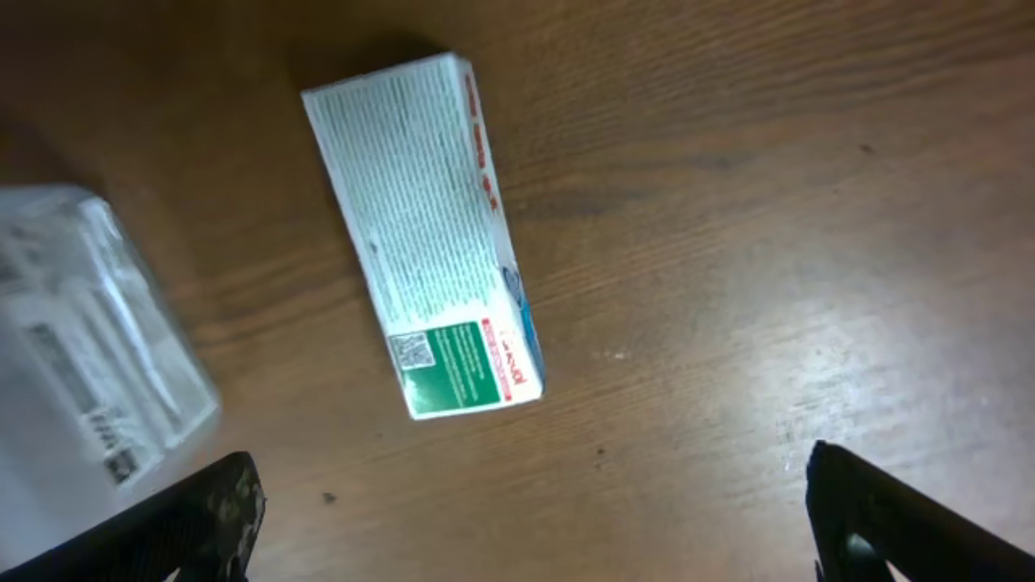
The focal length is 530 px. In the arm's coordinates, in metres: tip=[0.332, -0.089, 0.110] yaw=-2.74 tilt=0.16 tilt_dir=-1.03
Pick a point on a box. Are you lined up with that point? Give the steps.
Box: pixel (430, 235)
Spot straight below the gripper: (519, 320)
Offset right in the image: about -0.030 m
Offset up in the image: about 0.030 m
Image right, in the arm's axes = (cos(yaw), sin(yaw)) = (cos(-2.74), sin(-2.74)) = (-0.920, -0.391)
Image up, in the arm's axes = (-sin(yaw), cos(yaw)) = (0.391, -0.920)
Move = offset right * image right + offset up * image up = -0.030 * (-0.920, -0.391) + 0.030 * (0.391, -0.920) = (0.039, -0.016) m
New position = tip + move = (0.332, -0.089) + (0.039, -0.016) = (0.371, -0.105) m
Distance to move = sqrt(0.039^2 + (-0.016)^2) = 0.042 m
Lined up (within 0.02 m)? 0.042 >= 0.02, so no
